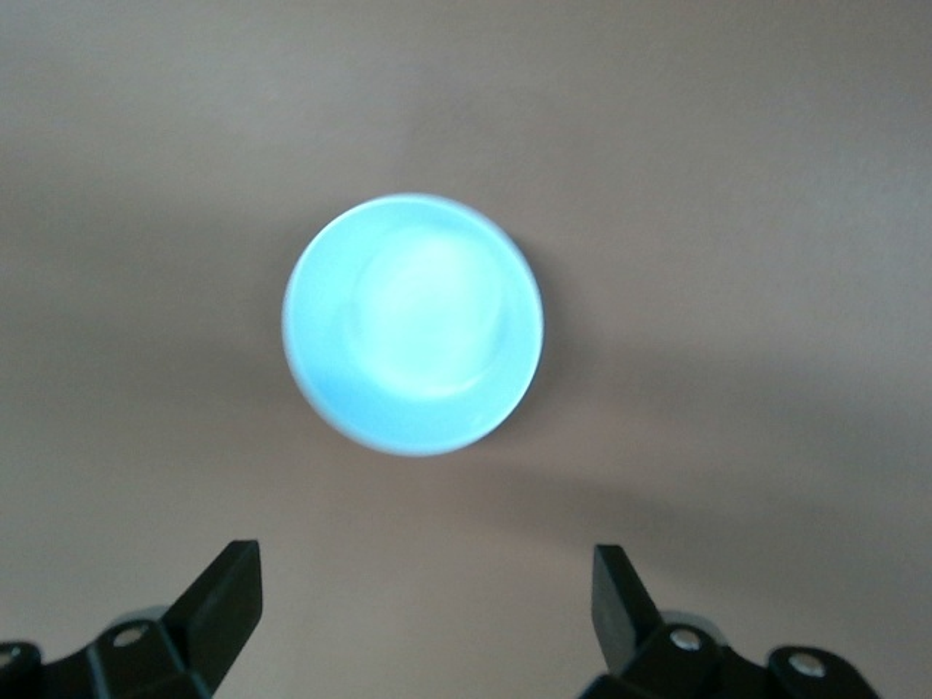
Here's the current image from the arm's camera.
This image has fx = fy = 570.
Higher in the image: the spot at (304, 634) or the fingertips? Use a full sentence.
The fingertips are higher in the image.
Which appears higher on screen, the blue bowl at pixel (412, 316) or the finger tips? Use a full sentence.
In the picture, the blue bowl at pixel (412, 316) appears higher than the finger tips.
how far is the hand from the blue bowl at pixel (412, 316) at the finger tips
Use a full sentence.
The blue bowl at pixel (412, 316) lies roughly 15.6 cm from the fingertips.
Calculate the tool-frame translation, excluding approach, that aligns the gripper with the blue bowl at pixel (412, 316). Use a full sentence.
It's 1.8 cm to the left and 6.2 cm up in the gripper's frame.
